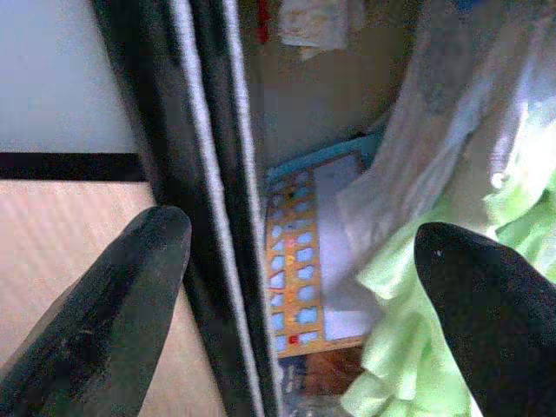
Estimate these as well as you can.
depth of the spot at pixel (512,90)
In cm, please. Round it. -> Approx. 30 centimetres.
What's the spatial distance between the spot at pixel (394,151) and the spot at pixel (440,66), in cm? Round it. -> Approx. 15 centimetres.
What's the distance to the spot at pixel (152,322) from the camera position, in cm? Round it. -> Approx. 8 centimetres.
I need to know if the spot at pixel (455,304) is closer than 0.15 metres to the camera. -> Yes.
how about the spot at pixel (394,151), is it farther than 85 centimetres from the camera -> No.
